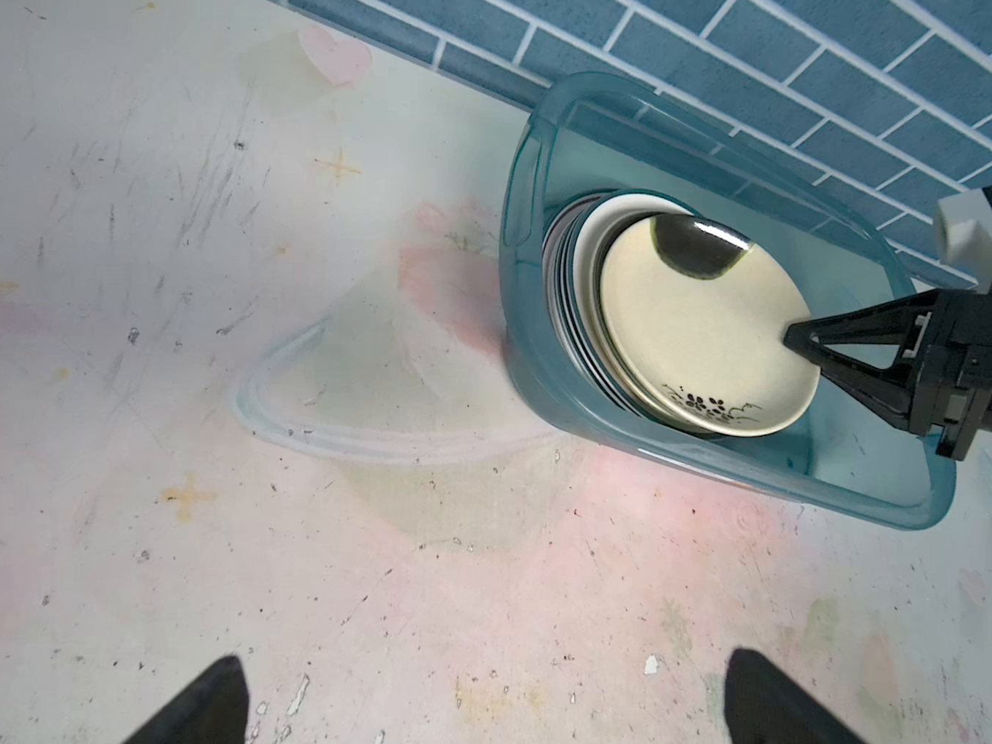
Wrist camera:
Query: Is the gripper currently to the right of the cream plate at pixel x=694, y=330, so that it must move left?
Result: no
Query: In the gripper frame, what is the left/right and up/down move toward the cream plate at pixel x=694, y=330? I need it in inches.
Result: right: 5.4 inches, down: 1.2 inches
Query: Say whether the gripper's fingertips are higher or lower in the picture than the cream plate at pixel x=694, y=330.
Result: lower
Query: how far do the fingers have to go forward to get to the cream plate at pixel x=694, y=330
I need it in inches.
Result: 9.5 inches
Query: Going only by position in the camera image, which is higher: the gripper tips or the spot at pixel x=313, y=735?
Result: the gripper tips
